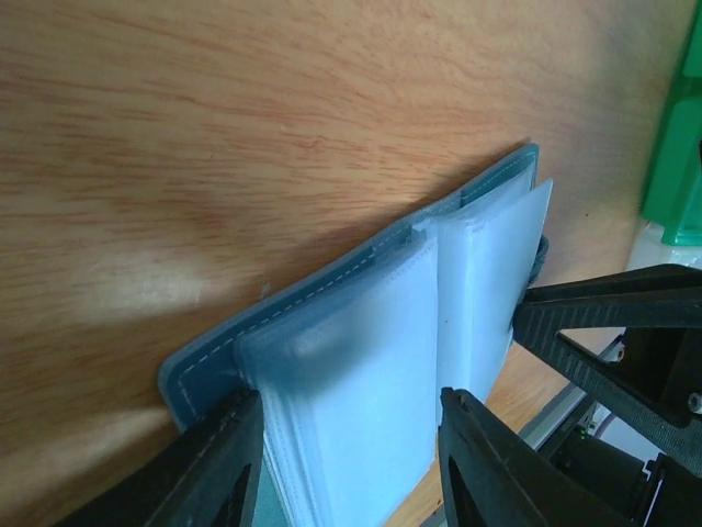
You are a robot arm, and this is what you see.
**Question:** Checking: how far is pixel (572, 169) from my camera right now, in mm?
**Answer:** around 219 mm

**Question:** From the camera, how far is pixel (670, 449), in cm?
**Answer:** around 15.0 cm

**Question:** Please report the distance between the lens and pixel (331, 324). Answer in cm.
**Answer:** around 9.8 cm

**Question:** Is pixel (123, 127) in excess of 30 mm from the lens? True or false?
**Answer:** true

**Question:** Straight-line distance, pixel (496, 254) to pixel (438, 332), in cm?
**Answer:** around 3.3 cm

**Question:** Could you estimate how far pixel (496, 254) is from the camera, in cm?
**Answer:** around 14.4 cm

